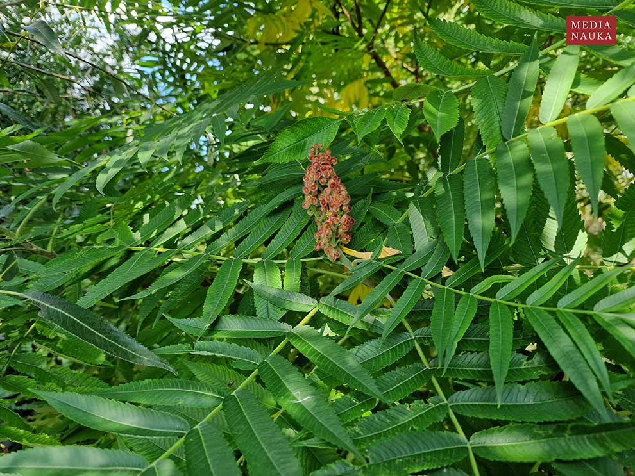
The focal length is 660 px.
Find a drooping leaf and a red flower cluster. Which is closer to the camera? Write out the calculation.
Drooping leaf: pixel (115, 415), depth ~ 45.4 cm
Red flower cluster: pixel (326, 202), depth ~ 61.0 cm
Compare the depths: 45.4 < 61.0
Closer to the camera: drooping leaf
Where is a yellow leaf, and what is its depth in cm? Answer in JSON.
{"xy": [369, 255], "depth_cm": 61.0}
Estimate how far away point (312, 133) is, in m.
0.624
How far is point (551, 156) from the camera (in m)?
0.510
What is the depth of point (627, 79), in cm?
51.9
